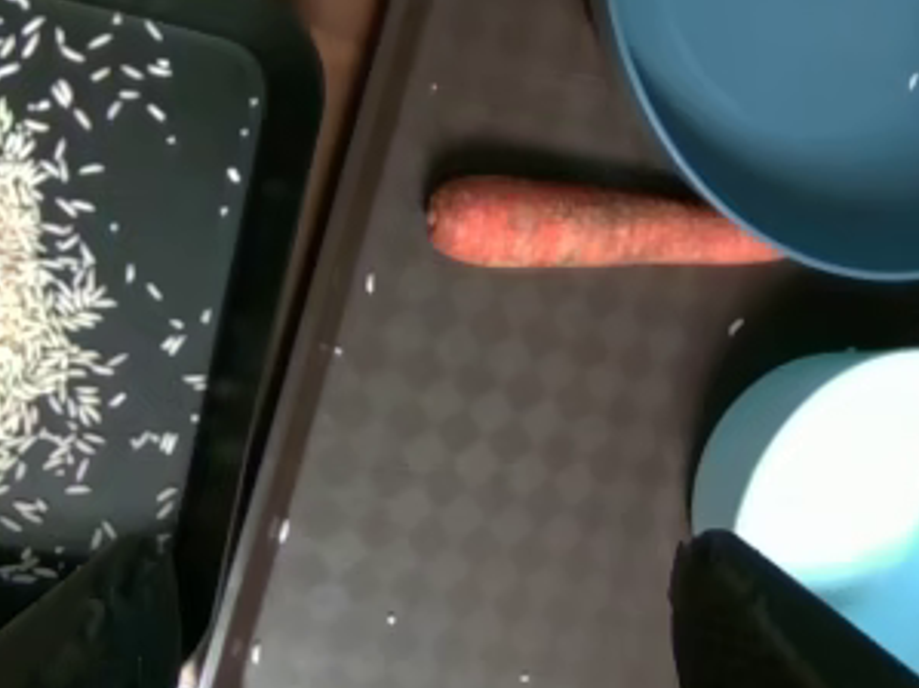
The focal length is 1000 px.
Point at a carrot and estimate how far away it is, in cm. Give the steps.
Location: (508, 225)
Endpoints: (603, 188), (603, 265)
Size in pixels = 265 - 188 = 77 px
Real size ≈ 2.3 cm
Distance = focal length * real size / size in pixels = 1000 * 2.3 / 77 = 29.9 cm
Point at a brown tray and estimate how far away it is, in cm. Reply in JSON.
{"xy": [441, 631], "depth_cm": 32.4}
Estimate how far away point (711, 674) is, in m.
0.078
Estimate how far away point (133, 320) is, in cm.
28.8
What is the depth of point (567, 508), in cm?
33.1
